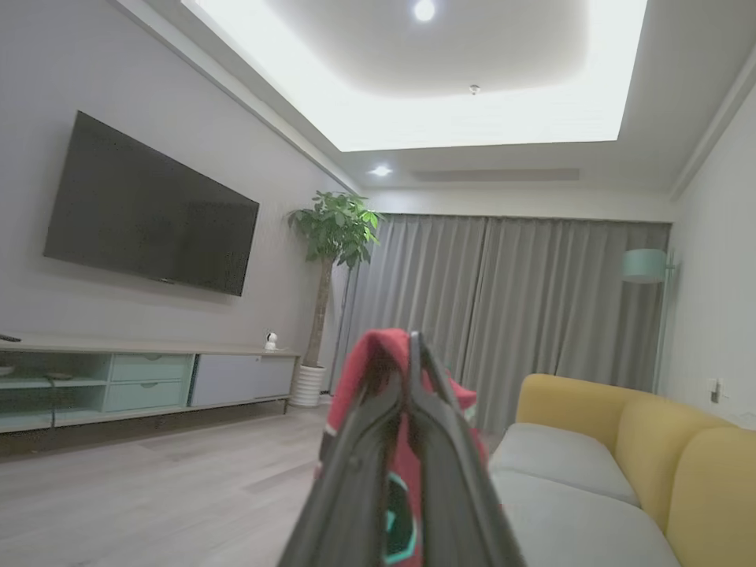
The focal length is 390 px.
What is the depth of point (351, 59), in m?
2.526
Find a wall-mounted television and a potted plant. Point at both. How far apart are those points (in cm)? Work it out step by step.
Wall-mounted television: at (150, 209), depth: about 219.6 cm
Potted plant: at (334, 227), depth: about 341.5 cm
Gap in the image plane: about 86.5 cm
Depth gap = 341.5 - 219.6 = 121.9 cm
Straight-line distance = sqrt(gap in the image plane^2 + depth gap^2) = sqrt(86.5^2 + 121.9^2) = 149.5 cm
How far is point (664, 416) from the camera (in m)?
1.561
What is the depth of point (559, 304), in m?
3.560
